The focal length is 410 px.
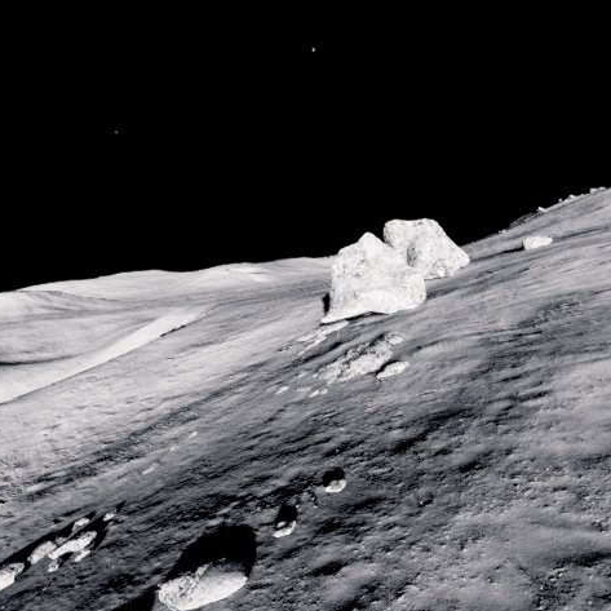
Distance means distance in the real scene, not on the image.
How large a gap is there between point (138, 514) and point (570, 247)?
34.2 m

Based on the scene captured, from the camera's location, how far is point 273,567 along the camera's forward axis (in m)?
7.80

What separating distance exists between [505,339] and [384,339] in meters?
5.90

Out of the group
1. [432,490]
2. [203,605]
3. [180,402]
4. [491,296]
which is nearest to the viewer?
[203,605]

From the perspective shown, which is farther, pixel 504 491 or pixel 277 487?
pixel 277 487

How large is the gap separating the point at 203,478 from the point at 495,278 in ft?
78.9

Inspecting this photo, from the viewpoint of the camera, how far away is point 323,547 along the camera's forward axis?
7909 millimetres

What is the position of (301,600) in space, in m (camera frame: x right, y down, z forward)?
(-0.08, 4.92, 6.70)

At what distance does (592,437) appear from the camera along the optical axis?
28.3ft

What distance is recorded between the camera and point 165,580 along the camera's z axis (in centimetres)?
846

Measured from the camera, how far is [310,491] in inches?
406

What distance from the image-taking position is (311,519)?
901 cm

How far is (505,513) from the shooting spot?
283 inches

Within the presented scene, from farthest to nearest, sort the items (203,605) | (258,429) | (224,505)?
(258,429) → (224,505) → (203,605)

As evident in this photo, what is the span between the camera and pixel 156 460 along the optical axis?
18.2m

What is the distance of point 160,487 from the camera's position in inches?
578

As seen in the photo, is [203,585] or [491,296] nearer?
[203,585]

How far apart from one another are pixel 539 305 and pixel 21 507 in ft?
86.9

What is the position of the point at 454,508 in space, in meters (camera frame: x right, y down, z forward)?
(2.74, 3.80, 7.72)

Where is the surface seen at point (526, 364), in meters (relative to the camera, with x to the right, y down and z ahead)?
(6.79, 1.89, 13.17)

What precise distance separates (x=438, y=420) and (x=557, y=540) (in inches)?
209

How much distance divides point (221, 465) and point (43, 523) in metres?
8.38

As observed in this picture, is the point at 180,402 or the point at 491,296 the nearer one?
the point at 491,296
